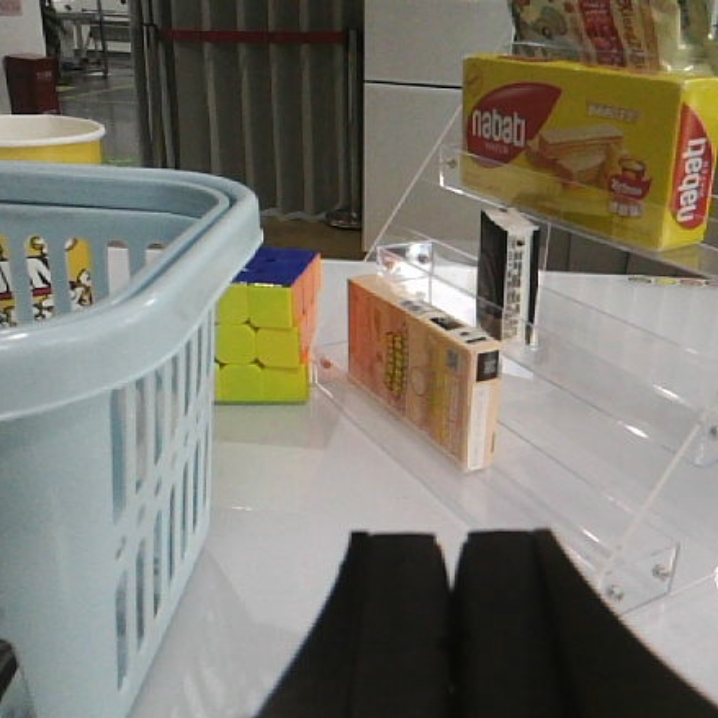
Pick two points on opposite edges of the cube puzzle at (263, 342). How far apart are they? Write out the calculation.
Physical span ≈ 11.3 cm
Opposite edges: (257, 400), (274, 249)
Span in pixels = √((274 - 257)² + (400 - 249)²) = 152 px
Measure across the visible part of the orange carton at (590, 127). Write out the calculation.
Physical span ≈ 9.1 cm
Opposite edges: (581, 225), (597, 66)
Span in pixels = √((597 - 581)² + (225 - 66)²) = 160 px
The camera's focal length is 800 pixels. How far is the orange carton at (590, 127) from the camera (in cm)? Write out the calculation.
Depth = focal length × physical span / span in pixels = 800 × 9.1 / 160 = 45.5 cm
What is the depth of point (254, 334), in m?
0.550
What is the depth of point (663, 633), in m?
0.380
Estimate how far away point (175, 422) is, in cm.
32.2
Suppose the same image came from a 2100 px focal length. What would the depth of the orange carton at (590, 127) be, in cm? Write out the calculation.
Depth = focal length × physical span / span in pixels = 2100 × 9.1 / 160 = 119.4 cm
